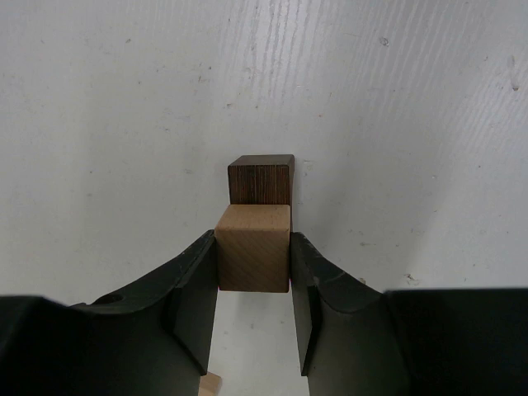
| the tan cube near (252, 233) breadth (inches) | 1.1 |
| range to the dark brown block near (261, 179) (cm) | 14.9 |
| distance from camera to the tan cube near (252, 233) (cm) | 12.7 |
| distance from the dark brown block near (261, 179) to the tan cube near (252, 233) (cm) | 3.1 |
